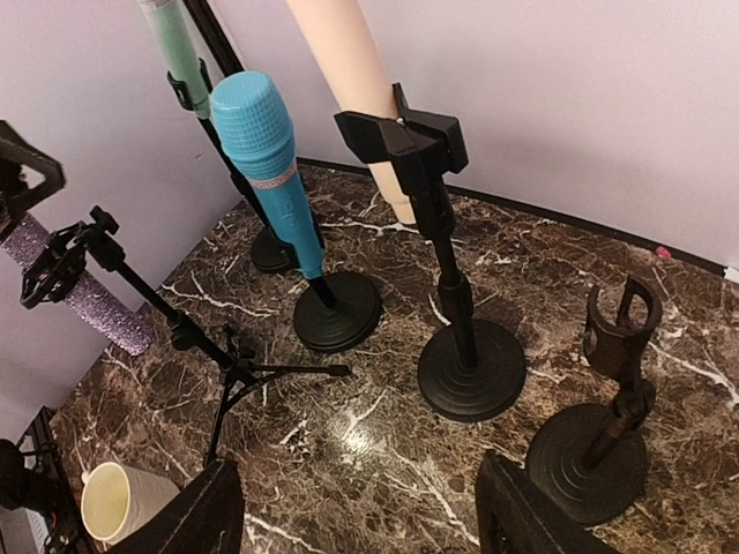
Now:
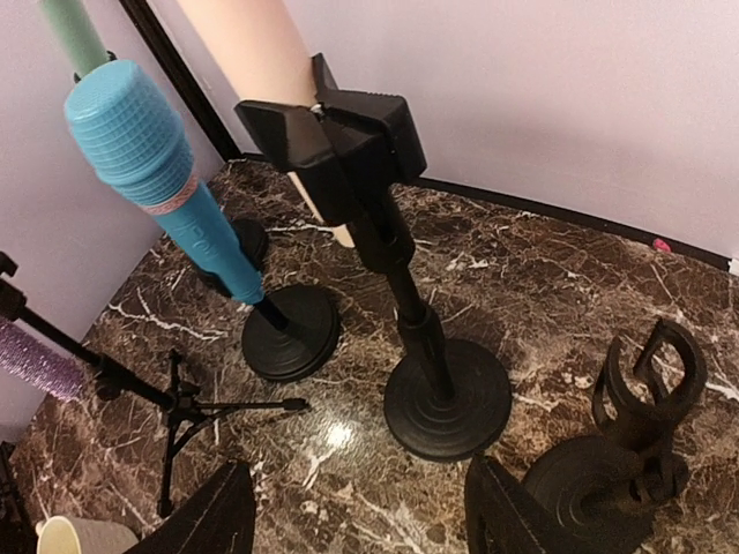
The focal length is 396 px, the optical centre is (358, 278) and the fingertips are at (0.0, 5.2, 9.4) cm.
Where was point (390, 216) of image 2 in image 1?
[442, 196]
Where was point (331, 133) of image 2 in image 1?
[412, 136]
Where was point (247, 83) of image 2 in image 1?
[350, 100]
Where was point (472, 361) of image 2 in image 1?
[494, 338]
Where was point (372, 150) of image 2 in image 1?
[436, 149]
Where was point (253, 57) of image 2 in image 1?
[356, 82]
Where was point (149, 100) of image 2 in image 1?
[277, 103]
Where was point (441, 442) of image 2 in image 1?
[465, 403]
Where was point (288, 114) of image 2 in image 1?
[380, 123]
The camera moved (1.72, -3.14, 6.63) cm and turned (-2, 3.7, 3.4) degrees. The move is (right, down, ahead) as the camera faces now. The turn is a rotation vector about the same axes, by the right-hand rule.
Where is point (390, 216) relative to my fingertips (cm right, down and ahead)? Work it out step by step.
Same point in image 1: (442, 196)
Lens distortion: small
Corrected for the turn = (442, 196) rotated by (2, -3.7, -3.4) degrees = (411, 178)
Disparity in y = 178 - 216 = -38 px
Pixels from centre = 178 - 278 = -100 px
Depth = (focal length * move down - pixels from centre * move ahead) / disparity = (396 * (-3.14) - (-100) * 6.63) / (-38) = (-1243.44 - (-663)) / (-38) = -580.44 / (-38) = 15.3 cm
Right of the camera = (x - centre x) * depth / focal length = (390 - 358) * 15.3 / 396 = 1.2 cm
Down from the camera = (y - centre y) * depth / focal length = (216 - 278) * 15.3 / 396 = -2.4 cm
Offset = (right, down, depth) - fingertips = (1.2, -2.4, 15.3) - (0.0, 5.2, 9.4) = (1.2, -7.6, 5.9) cm
Between the fingers? no
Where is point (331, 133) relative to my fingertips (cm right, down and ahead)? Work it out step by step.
Same point in image 1: (412, 136)
Lens distortion: small
Corrected for the turn = (412, 136) rotated by (2, -3.7, -3.4) degrees = (378, 119)
Disparity in x = 378 - 331 = 47 px
Pixels from centre = 378 - 358 = 20 px
Depth = (focal length * move right - pixels from centre * move ahead) / disparity = (396 * 1.72 - 20 * 6.63) / 47 = (681.12 - 132.6) / 47 = 548.52 / 47 = 11.7 cm
Right of the camera ~ -0.8 cm
Down from the camera ~ -4.5 cm
Offset = (right, down, depth) - fingertips = (-0.8, -4.5, 11.7) - (0.0, 5.2, 9.4) = (-0.8, -9.7, 2.3) cm
Between the fingers? no
